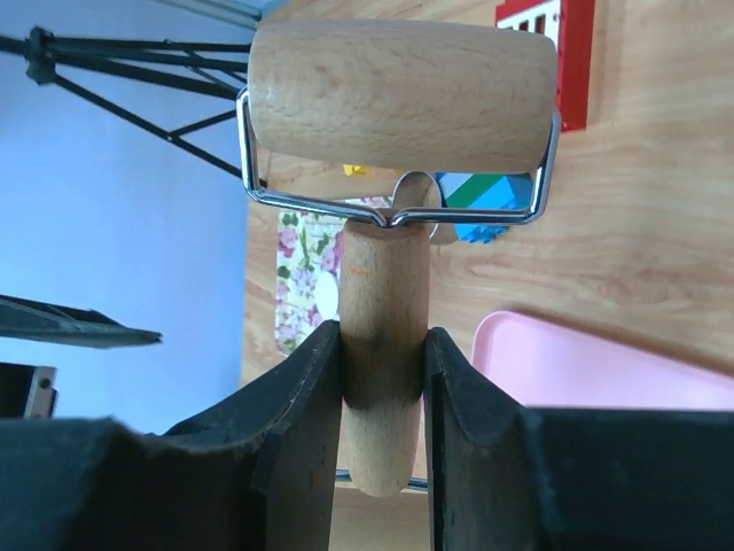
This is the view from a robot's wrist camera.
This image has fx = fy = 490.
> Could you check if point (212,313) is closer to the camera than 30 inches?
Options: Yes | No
No
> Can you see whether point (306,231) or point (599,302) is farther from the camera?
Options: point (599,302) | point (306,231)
point (306,231)
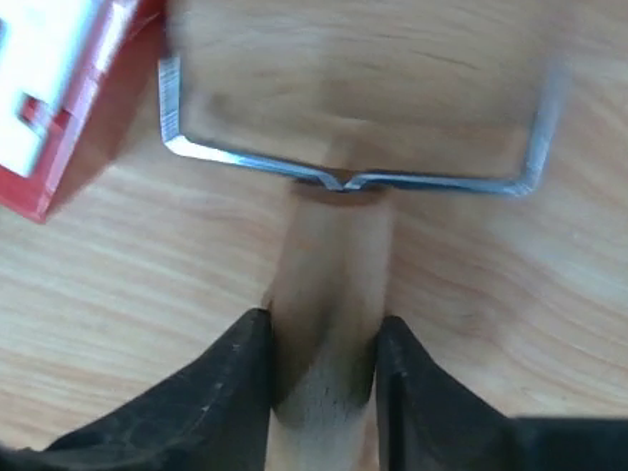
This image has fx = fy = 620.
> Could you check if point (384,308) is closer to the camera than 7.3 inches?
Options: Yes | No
Yes
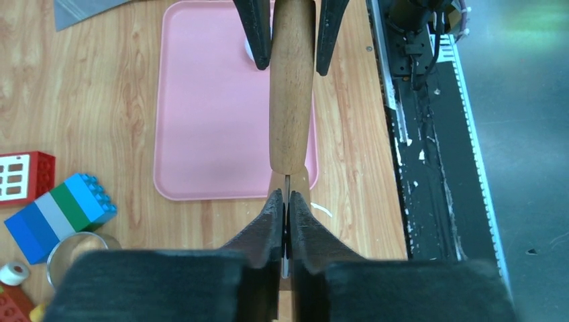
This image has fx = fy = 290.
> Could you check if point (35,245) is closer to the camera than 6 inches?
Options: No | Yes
No
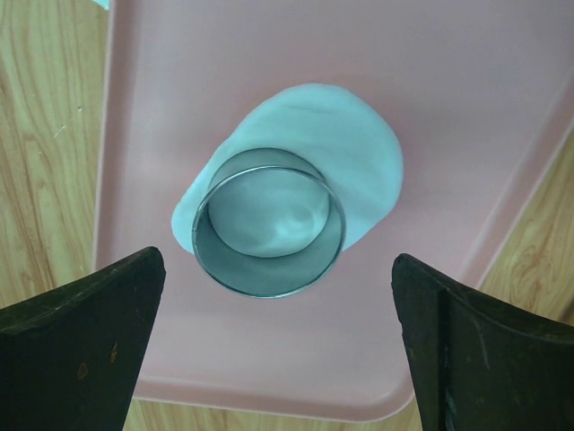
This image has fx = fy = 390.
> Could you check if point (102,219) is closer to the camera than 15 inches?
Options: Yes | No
Yes
